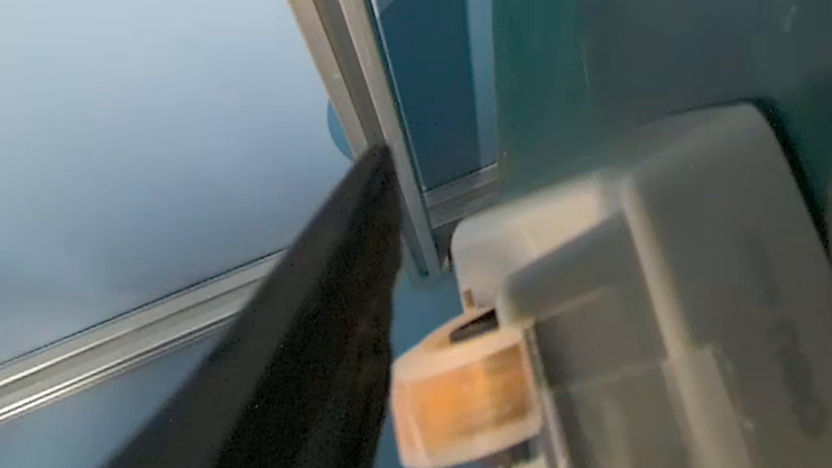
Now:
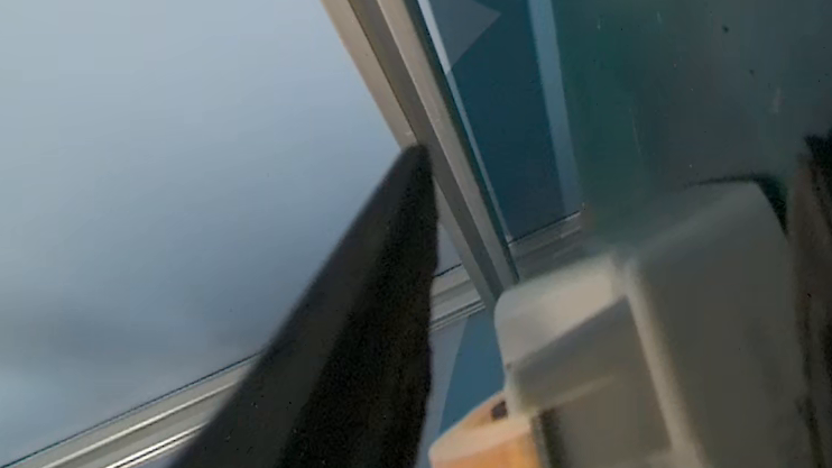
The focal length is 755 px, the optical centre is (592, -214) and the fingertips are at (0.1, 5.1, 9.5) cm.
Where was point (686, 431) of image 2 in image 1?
[683, 340]
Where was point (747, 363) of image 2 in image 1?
[745, 274]
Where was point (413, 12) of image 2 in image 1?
out of view
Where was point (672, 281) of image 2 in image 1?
[667, 199]
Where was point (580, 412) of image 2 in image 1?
[575, 322]
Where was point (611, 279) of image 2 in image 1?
[599, 198]
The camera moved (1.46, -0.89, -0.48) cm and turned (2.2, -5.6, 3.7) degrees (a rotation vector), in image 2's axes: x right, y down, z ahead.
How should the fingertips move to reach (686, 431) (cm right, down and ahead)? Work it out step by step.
Same point in image 1: (683, 340)
Lens distortion: small
With the camera's turn undone = (683, 340) rotated by (-2.2, 5.6, -3.7) degrees = (802, 388)
Parallax in x = 802 − 686 = 116 px
Pixels from centre = 802 − 592 = 210 px
Depth = (focal length × move right − pixels from centre × move ahead) / parallax = (755 × 1.46 − 210 × (-0.48)) / 116 = (1102.3 − (-100.8)) / 116 = 1203.1 / 116 = 10.4 cm
Right of the camera ≈ 1.3 cm
Down from the camera ≈ 8.3 cm
From the fingertips = (right, down, depth) − fingertips = (1.3, 8.3, 10.4) − (0.1, 5.1, 9.5) = (1.2, 3.2, 0.9) cm
Would closing now pinch that exact spot? no
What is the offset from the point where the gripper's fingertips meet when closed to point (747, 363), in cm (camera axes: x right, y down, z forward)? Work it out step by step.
Same point in image 1: (745, 274)
Lens distortion: small
With the camera's turn undone = (745, 274) rotated by (-2.2, 5.6, -3.7) degrees = (863, 317)
Parallax in x = 863 − 747 = 116 px
Pixels from centre = 863 − 592 = 271 px
Depth = (focal length × move right − pixels from centre × move ahead) / parallax = (755 × 1.46 − 271 × (-0.48)) / 116 = (1102.3 − (-130.08)) / 116 = 1232.38 / 116 = 10.6 cm
Right of the camera ≈ 2.2 cm
Down from the camera ≈ 7.6 cm
From the fingertips = (right, down, depth) − fingertips = (2.2, 7.6, 10.6) − (0.1, 5.1, 9.5) = (2.1, 2.5, 1.1) cm
Would closing now pinch that exact spot? no
